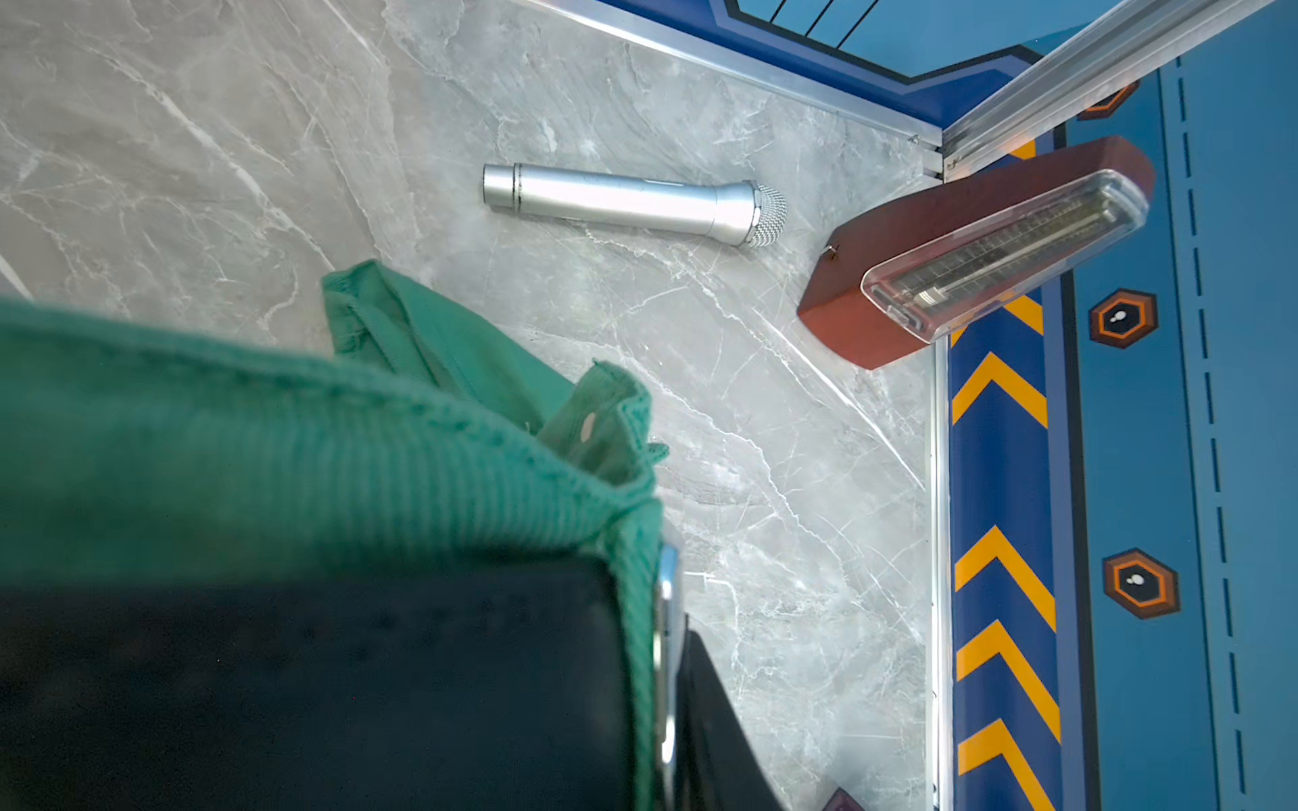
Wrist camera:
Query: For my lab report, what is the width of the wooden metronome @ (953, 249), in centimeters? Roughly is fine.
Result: 9cm
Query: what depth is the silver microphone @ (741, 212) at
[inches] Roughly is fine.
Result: 14in
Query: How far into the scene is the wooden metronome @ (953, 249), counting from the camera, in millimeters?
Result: 303mm
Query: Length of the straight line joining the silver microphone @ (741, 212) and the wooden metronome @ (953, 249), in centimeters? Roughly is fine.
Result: 15cm
